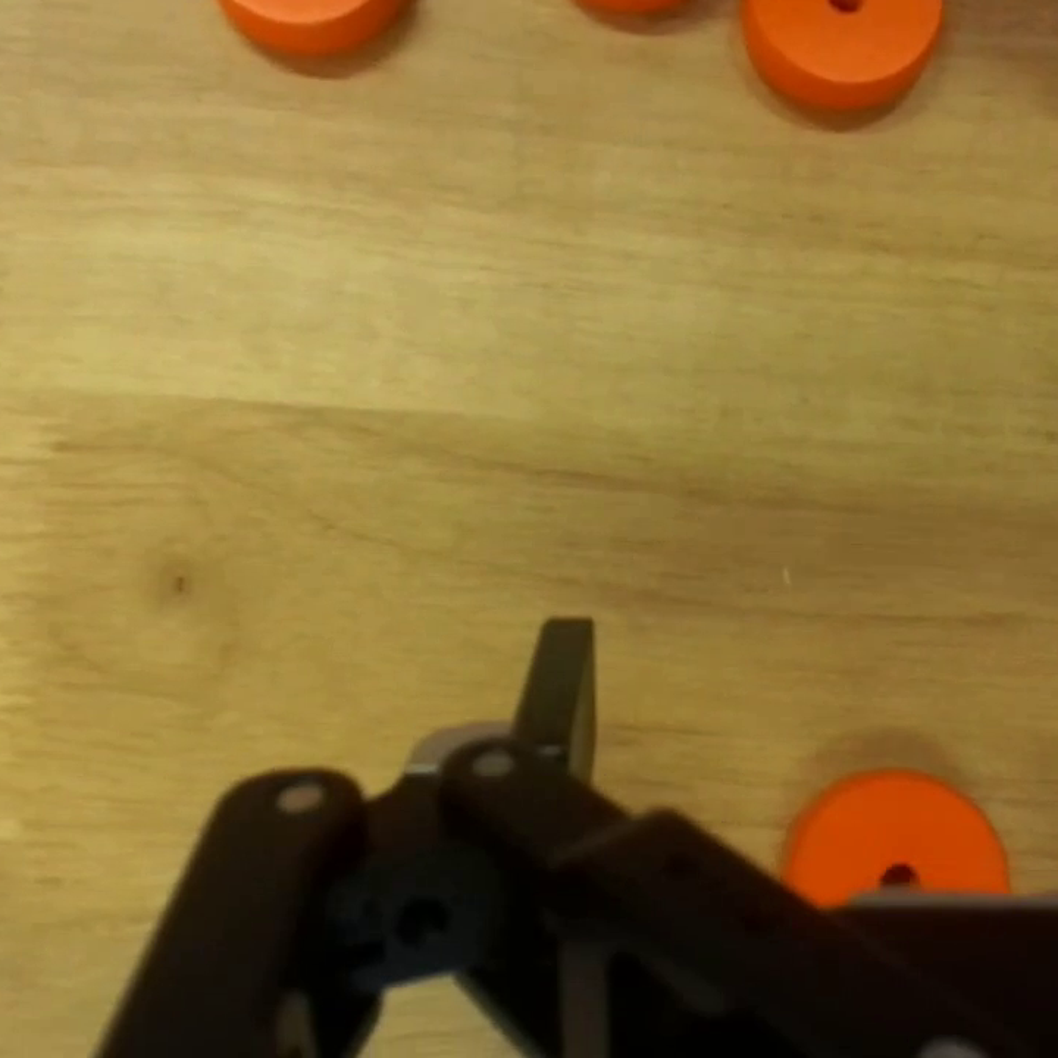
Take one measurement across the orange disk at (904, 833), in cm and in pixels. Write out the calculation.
Actual span ≈ 3.4 cm
Endpoints: (785, 842), (993, 828)
Apparent span = √((993 - 785)² + (842 - 828)²) = 208 px
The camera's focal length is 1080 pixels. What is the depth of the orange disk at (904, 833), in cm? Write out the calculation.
Depth = focal length · actual span / apparent span = 1080 · 3.4 / 208 = 17.7 cm
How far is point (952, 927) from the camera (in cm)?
9.3
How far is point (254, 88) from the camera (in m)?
0.20
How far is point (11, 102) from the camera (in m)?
0.19
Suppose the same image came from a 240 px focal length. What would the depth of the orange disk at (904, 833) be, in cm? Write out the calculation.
Depth = focal length · actual span / apparent span = 240 · 3.4 / 208 = 3.9 cm
